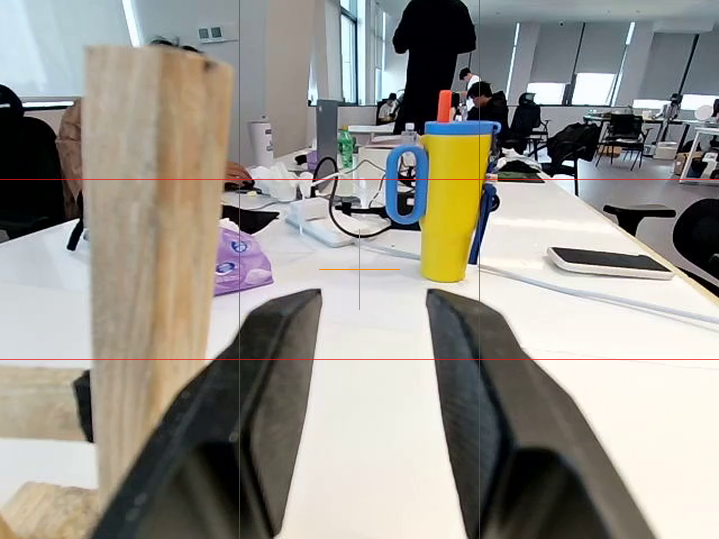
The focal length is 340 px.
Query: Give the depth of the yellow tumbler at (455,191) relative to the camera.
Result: Around 40.1 centimetres
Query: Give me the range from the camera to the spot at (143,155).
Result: Around 7.3 centimetres
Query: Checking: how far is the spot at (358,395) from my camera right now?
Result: Around 26.5 centimetres
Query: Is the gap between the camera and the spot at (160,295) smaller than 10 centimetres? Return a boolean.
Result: True
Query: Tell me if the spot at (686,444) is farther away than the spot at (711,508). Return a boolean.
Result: True
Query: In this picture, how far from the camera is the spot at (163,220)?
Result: Around 7.9 centimetres
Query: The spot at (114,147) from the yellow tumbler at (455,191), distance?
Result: Around 37.4 centimetres
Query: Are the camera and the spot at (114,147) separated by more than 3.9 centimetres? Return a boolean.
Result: True
